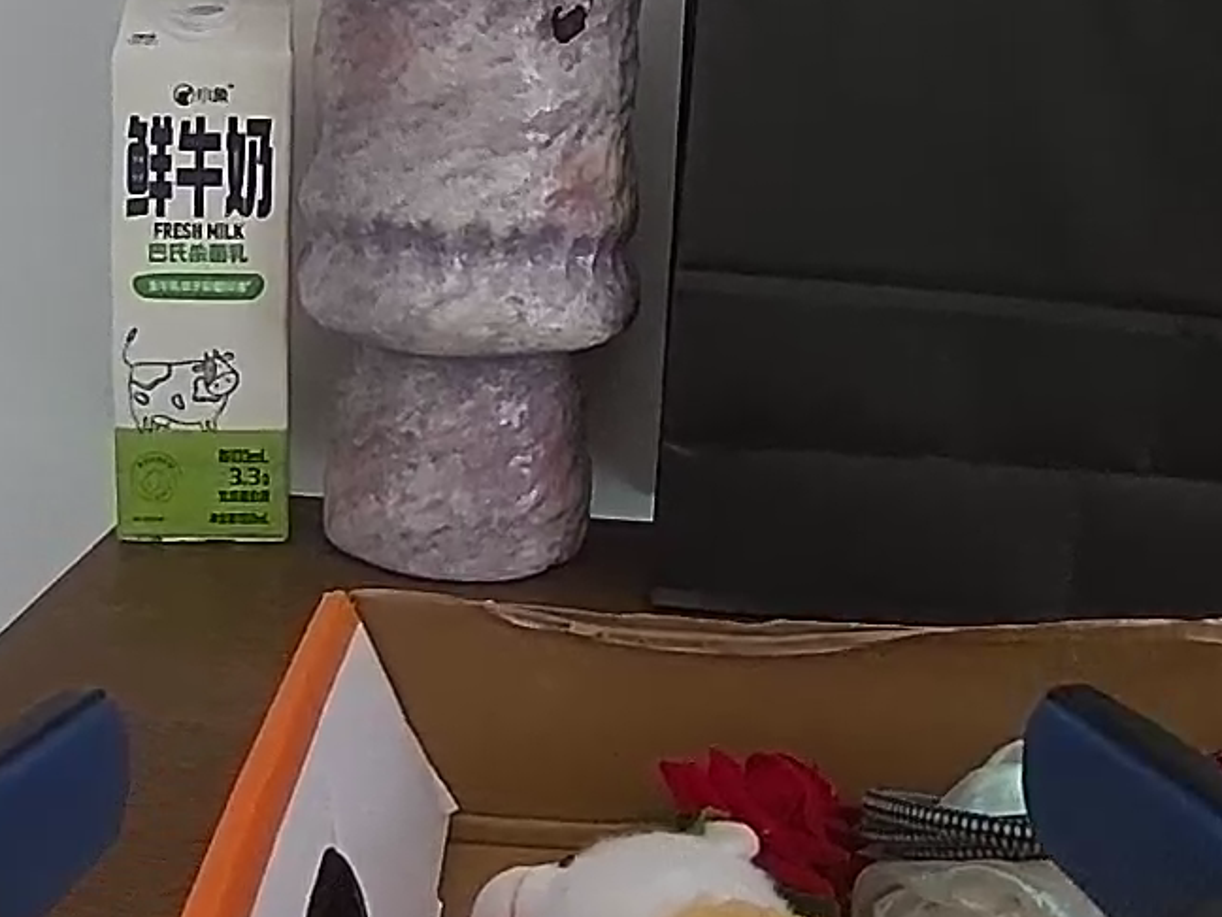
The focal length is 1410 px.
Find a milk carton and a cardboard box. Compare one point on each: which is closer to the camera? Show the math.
Milk carton: pixel (208, 38), depth ≈ 53.9 cm
Cardboard box: pixel (438, 744), depth ≈ 36.3 cm
Depths: 36.3 < 53.9
Closer to the camera: cardboard box
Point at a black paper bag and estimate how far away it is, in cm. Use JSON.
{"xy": [1015, 46], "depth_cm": 50.1}
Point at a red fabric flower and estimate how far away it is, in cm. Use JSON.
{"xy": [774, 797], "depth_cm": 31.5}
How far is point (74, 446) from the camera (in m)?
0.677
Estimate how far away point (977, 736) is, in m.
0.360
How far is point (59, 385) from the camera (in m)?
0.671
